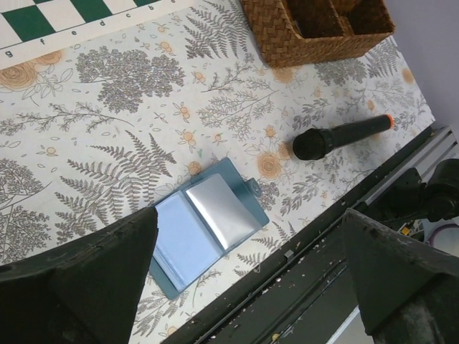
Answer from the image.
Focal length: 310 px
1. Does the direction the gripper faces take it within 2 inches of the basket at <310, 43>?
No.
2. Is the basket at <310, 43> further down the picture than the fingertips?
No.
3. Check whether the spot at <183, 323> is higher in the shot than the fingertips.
No.
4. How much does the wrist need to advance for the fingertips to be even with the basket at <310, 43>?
357 millimetres from the fingertips.
